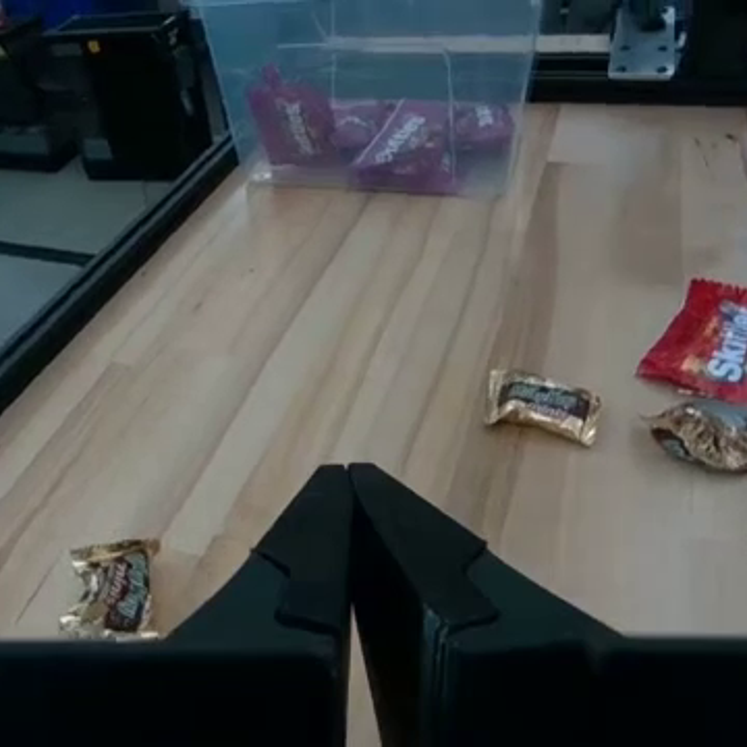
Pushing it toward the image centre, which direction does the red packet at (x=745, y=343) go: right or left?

left

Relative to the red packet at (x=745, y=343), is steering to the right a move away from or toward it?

toward

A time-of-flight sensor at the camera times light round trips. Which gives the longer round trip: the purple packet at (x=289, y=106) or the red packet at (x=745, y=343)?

the purple packet

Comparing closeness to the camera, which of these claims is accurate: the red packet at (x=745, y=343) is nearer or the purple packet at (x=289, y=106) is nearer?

the red packet is nearer

